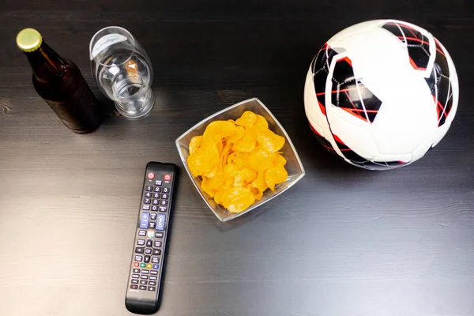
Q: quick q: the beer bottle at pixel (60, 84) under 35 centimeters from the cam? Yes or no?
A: no
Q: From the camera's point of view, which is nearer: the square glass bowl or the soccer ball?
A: the soccer ball
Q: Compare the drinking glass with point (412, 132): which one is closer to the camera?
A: point (412, 132)
